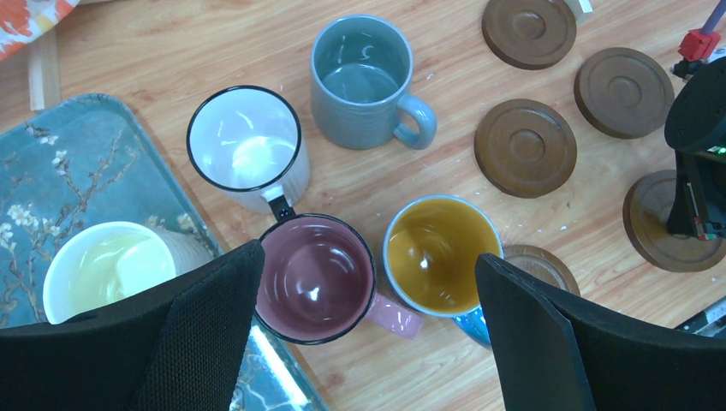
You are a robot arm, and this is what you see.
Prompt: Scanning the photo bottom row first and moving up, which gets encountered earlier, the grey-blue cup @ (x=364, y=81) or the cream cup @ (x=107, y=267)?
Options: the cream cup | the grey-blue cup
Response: the cream cup

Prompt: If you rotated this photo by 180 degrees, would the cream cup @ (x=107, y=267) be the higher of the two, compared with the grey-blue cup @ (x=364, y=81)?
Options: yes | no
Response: yes

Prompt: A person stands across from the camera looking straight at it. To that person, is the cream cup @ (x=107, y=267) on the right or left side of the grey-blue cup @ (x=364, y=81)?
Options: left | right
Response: right

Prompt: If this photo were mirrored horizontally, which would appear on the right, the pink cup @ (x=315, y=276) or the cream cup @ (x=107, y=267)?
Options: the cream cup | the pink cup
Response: the cream cup

